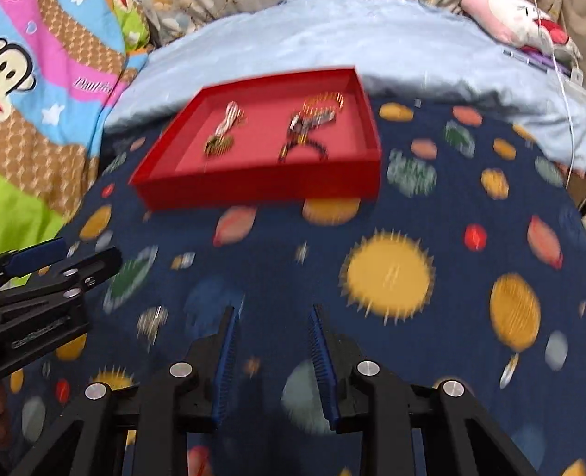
Prompt: is the spot at pixel (484, 279) closer than 30 cm to the camera
True or false?
Response: true

Prompt: The spot at pixel (216, 64) and the spot at pixel (378, 281): which of them is farther from the lens? Use a full sentence.
Response: Between the spot at pixel (216, 64) and the spot at pixel (378, 281), the greater distance from the camera belongs to the spot at pixel (216, 64).

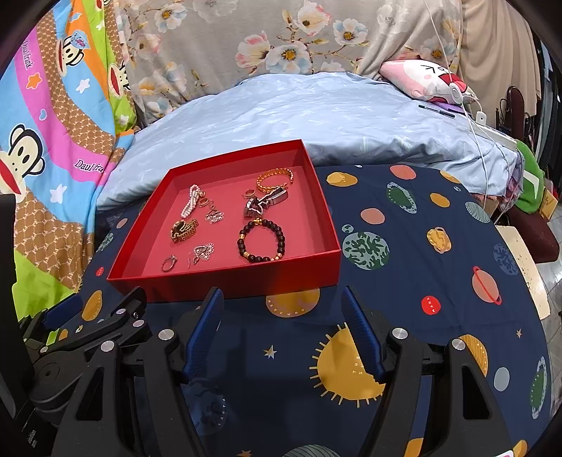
Prompt: is the spot at pixel (194, 101) closer than 130 cm to the camera
True or false?
Response: true

Prompt: The spot at pixel (269, 349) and the spot at pixel (462, 190): which of them is farther from the lens? Use a full sentence.
Response: Between the spot at pixel (269, 349) and the spot at pixel (462, 190), the greater distance from the camera belongs to the spot at pixel (462, 190).

